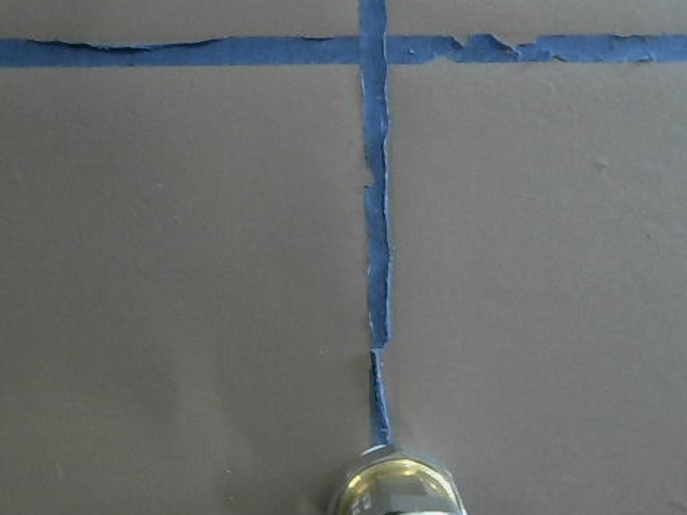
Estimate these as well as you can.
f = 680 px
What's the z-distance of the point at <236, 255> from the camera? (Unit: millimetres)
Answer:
237 mm
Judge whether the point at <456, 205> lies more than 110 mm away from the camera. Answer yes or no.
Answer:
Yes
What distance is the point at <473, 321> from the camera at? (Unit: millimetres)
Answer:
240 mm
